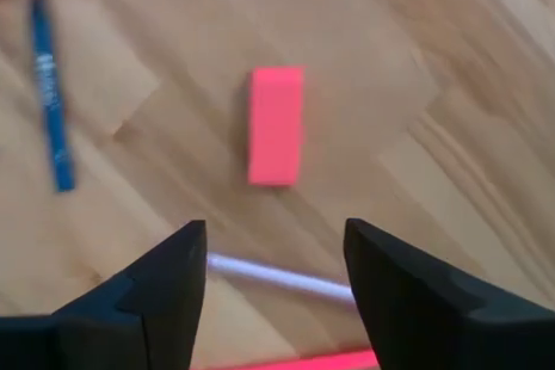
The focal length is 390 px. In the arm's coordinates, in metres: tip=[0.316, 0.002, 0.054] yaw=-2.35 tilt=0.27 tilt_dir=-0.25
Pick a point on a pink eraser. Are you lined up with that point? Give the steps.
Pink eraser: pixel (275, 124)
Spot straight below the gripper: (288, 191)
Offset right in the image ≈ -0.006 m
Offset up in the image ≈ 0.030 m
Image right, in the arm's axes = (cos(yaw), sin(yaw)) = (cos(-2.35), sin(-2.35)) = (-0.703, -0.711)
Image up, in the arm's axes = (-sin(yaw), cos(yaw)) = (0.711, -0.703)
Move = offset right × image right + offset up × image up = -0.006 × (-0.703, -0.711) + 0.030 × (0.711, -0.703) = (0.026, -0.017) m
Goal = tip + move = (0.316, 0.002) + (0.026, -0.017) = (0.342, -0.015) m
Distance to move = √(0.026² + (-0.017)²) = 0.031 m
Lined up (within 0.02 m)? 0.031 ≥ 0.02, so no
